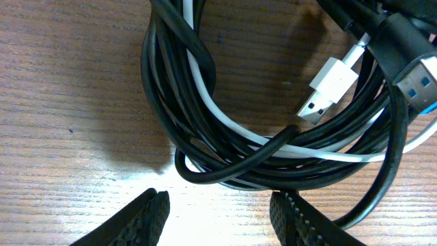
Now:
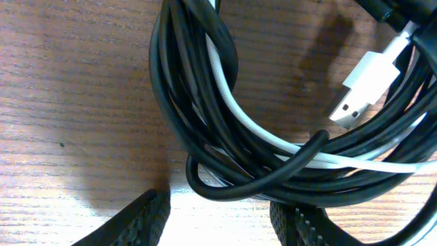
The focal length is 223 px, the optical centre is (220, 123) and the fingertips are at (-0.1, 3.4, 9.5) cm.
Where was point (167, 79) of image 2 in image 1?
[156, 81]
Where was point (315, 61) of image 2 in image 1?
[294, 56]
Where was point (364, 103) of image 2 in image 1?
[328, 102]
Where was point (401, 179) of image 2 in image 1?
[357, 167]
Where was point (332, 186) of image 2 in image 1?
[299, 173]
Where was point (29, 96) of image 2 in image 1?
[42, 88]
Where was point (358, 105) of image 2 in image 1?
[323, 104]
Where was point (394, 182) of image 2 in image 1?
[351, 170]
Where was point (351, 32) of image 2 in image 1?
[326, 30]
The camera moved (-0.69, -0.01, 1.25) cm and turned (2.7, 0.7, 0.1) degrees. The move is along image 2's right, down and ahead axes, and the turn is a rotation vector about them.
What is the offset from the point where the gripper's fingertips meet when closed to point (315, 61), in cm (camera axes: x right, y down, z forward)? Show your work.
Same point in image 1: (294, 56)
Lens distortion: small
With the camera's turn undone = (294, 56) rotated by (-2.7, -0.7, -0.1) degrees = (290, 67)
Disparity in x = 290 - 315 = -25 px
Pixels from centre = 290 - 220 = 70 px
Depth = (focal length × move right - pixels from centre × move ahead) / disparity = (223 × (-0.69) - 70 × 1.25) / (-25) = (-153.87 - 87.5) / (-25) = -241.37 / (-25) = 9.7 cm
Right of the camera = (x - centre x) × depth / focal length = (315 - 220) × 9.7 / 223 = 4.1 cm
Down from the camera = (y - centre y) × depth / focal length = (61 - 123) × 9.7 / 223 = -2.7 cm
Offset = (right, down, depth) - fingertips = (4.1, -2.7, 9.7) - (-0.1, 3.4, 9.5) = (4.2, -6.1, 0.2) cm
If I closed now, would that point be between the fingertips? no
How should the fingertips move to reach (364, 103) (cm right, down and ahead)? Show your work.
Same point in image 1: (328, 102)
Lens distortion: small
With the camera's turn undone = (328, 102) rotated by (-2.7, -0.7, -0.1) degrees = (324, 112)
Disparity in x = 324 - 364 = -40 px
Pixels from centre = 324 - 220 = 104 px
Depth = (focal length × move right - pixels from centre × move ahead) / disparity = (223 × (-0.69) - 104 × 1.25) / (-40) = (-153.87 - 130) / (-40) = -283.87 / (-40) = 7.1 cm
Right of the camera = (x - centre x) × depth / focal length = (364 - 220) × 7.1 / 223 = 4.6 cm
Down from the camera = (y - centre y) × depth / focal length = (103 - 123) × 7.1 / 223 = -0.6 cm
Offset = (right, down, depth) - fingertips = (4.6, -0.6, 7.1) - (-0.1, 3.4, 9.5) = (4.7, -4.0, -2.4) cm
If I closed now, would that point be between the fingertips? no
